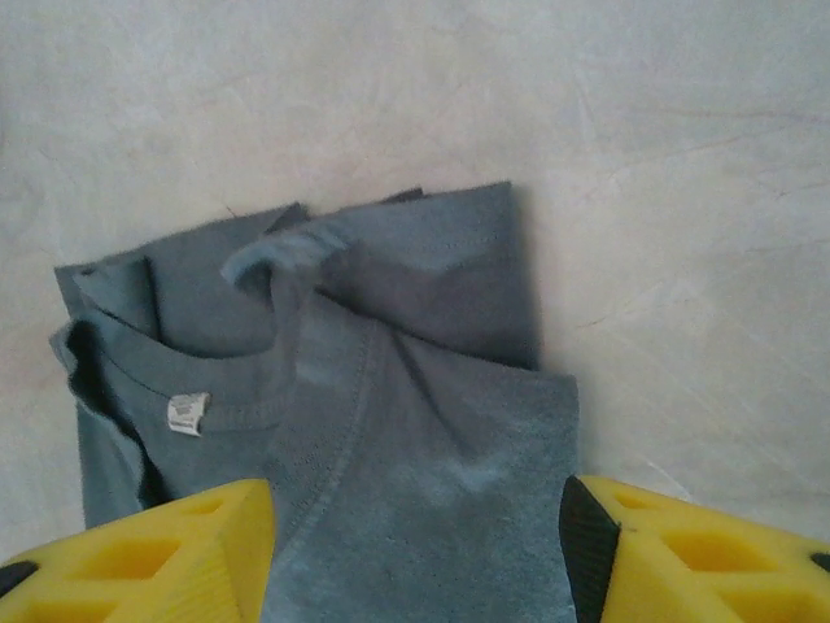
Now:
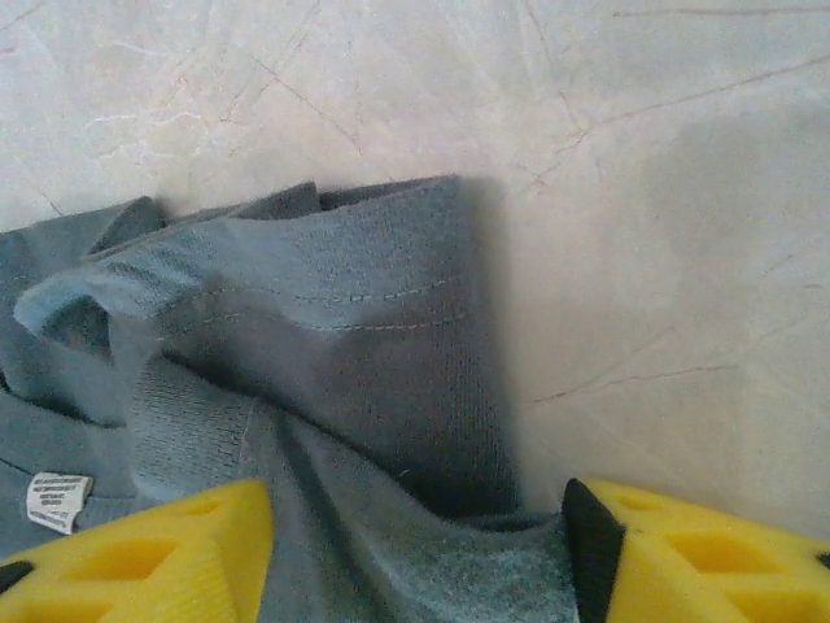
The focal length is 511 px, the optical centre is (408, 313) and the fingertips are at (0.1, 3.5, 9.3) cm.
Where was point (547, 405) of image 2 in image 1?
[586, 329]
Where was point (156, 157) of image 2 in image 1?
[323, 176]
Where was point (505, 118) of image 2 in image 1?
[568, 161]
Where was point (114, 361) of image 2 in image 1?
[273, 304]
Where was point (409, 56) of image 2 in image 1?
[512, 124]
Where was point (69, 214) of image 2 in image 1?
[240, 215]
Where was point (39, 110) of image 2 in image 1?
[230, 143]
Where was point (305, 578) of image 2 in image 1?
[415, 438]
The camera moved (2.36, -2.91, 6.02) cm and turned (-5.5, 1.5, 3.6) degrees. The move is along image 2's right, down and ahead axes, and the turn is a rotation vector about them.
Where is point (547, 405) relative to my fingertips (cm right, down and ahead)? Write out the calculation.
Match in image 1: (586, 329)
Lens distortion: small
Corrected for the turn = (586, 329) rotated by (5.5, -1.5, -3.6) degrees = (571, 269)
Disparity in y = 269 - 405 = -136 px
Pixels from centre = 269 - 313 = -44 px
Depth = (focal length * move down - pixels from centre * move ahead) / disparity = (511 * (-2.91) - (-44) * 6.02) / (-136) = (-1487.01 - (-264.88)) / (-136) = -1222.13 / (-136) = 9.0 cm
Right of the camera = (x - centre x) * depth / focal length = (547 - 408) * 9.0 / 511 = 2.4 cm
Down from the camera = (y - centre y) * depth / focal length = (405 - 313) * 9.0 / 511 = 1.6 cm
From the fingertips = (right, down, depth) - fingertips = (2.4, 1.6, 9.0) - (0.1, 3.5, 9.3) = (2.3, -1.9, -0.3) cm
Is that point where the fingertips would close? maybe
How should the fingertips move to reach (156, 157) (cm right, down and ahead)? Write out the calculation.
Match in image 1: (323, 176)
Lens distortion: small
Corrected for the turn = (323, 176) rotated by (5.5, -1.5, -3.6) degrees = (296, 127)
Disparity in x = 296 - 156 = 140 px
Pixels from centre = 296 - 408 = -112 px
Depth = (focal length * move right - pixels from centre * move ahead) / disparity = (511 * 2.36 - (-112) * 6.02) / 140 = (1205.96 - (-674.24)) / 140 = 1880.2 / 140 = 13.4 cm
Right of the camera = (x - centre x) * depth / focal length = (156 - 408) * 13.4 / 511 = -6.6 cm
Down from the camera = (y - centre y) * depth / focal length = (157 - 313) * 13.4 / 511 = -4.1 cm
From the fingertips = (right, down, depth) - fingertips = (-6.6, -4.1, 13.4) - (0.1, 3.5, 9.3) = (-6.7, -7.6, 4.1) cm
Is that point where the fingertips would close? no
